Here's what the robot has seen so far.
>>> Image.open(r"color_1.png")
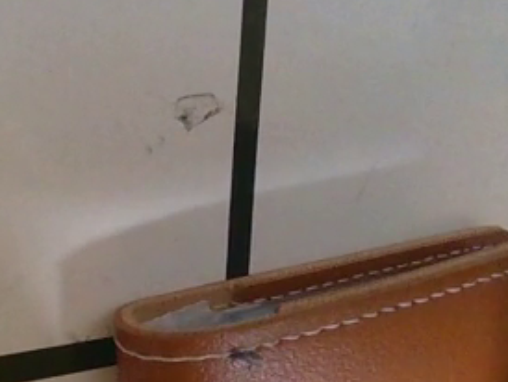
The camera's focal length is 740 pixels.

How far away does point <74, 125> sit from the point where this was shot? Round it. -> ~8 centimetres
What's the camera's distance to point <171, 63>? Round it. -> ~9 centimetres
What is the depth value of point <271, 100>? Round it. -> ~10 centimetres
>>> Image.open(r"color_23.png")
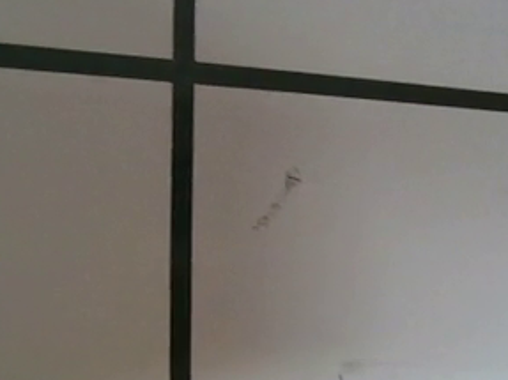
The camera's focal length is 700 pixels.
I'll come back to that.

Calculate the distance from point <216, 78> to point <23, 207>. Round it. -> ~4 centimetres
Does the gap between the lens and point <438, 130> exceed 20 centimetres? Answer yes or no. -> no
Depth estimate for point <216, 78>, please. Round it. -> ~13 centimetres
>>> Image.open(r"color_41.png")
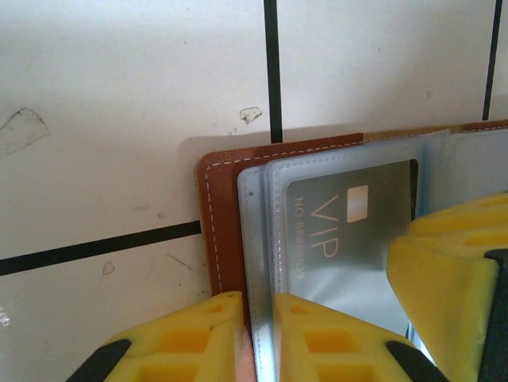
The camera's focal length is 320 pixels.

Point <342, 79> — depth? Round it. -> ~10 centimetres
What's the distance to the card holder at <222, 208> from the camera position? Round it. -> ~8 centimetres
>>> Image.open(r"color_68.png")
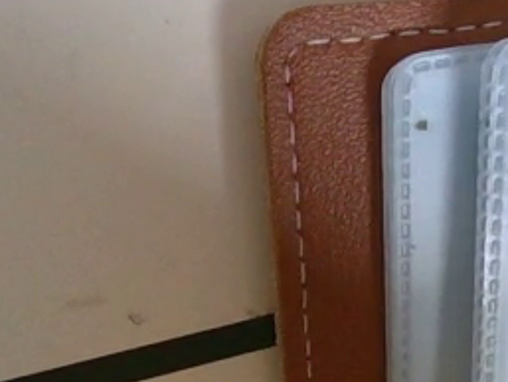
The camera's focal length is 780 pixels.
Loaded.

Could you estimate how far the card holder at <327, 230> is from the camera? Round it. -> ~8 centimetres
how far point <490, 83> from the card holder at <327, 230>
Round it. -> ~2 centimetres
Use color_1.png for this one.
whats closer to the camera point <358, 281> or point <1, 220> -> point <1, 220>
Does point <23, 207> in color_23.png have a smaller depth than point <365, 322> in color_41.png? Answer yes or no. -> no
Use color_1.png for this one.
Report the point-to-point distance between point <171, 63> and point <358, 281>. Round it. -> ~4 centimetres
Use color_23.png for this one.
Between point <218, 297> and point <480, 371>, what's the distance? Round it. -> ~6 centimetres
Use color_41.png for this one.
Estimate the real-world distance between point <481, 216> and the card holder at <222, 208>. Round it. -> ~8 centimetres
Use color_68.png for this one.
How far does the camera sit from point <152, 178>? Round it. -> ~8 centimetres
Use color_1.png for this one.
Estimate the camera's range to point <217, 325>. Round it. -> ~8 centimetres
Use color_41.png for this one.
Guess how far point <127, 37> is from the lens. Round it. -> ~7 centimetres
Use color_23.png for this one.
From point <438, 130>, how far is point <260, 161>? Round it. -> ~4 centimetres
